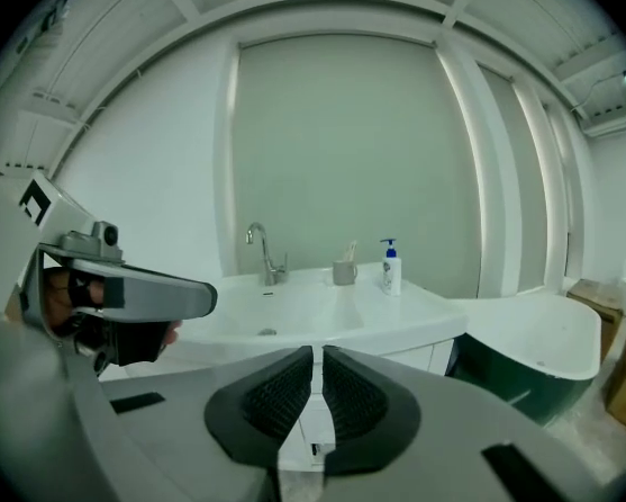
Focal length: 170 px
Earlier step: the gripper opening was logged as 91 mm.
Query: At what distance from the camera does the chrome faucet @ (269, 275) appear? (in millimeters) Roughly is fine. Don't use digits.
Result: Six hundred ninety-four millimetres.
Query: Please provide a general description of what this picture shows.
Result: A wide-angle view past gripper fingers shows a bathroom-like area with a white sink, a metal faucet, a few toiletry items and a bathtub, with another gripper device at the left.
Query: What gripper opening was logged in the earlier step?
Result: 91 mm
Query: What's the z-distance of the pump bottle @ (389, 270) from the camera? (in millimeters) Roughly is fine. Don't use digits.
Result: Four hundred seventy-three millimetres.
Query: Could you check which is nearer to the camera, the white counter @ (437, 306) or the grey cup @ (346, 270)?
Result: The white counter.
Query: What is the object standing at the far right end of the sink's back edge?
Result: It is a white bottle with a blue pump top.
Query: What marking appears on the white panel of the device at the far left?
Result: A black-and-white square marker pattern
